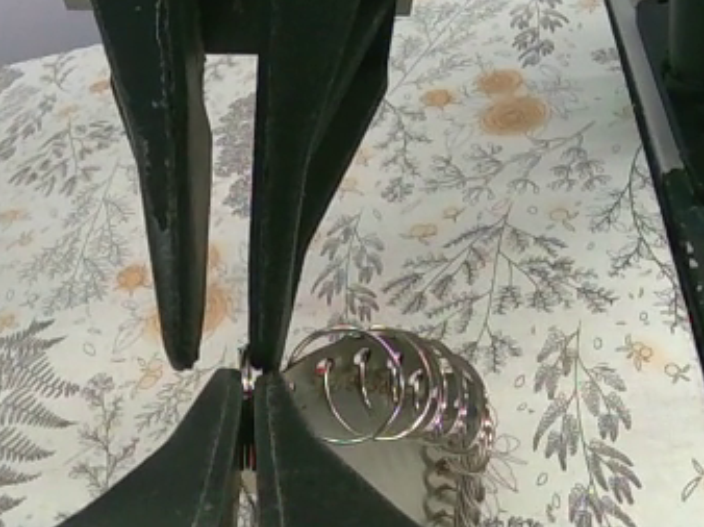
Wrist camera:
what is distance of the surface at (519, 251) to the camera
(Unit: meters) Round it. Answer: 0.40 meters.
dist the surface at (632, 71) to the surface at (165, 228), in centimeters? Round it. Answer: 42 centimeters.
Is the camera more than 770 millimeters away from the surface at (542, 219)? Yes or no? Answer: No.
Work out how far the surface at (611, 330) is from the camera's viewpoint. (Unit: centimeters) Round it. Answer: 35 centimeters.
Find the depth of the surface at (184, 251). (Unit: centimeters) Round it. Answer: 14 centimeters.
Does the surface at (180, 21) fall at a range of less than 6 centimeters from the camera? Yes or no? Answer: No.
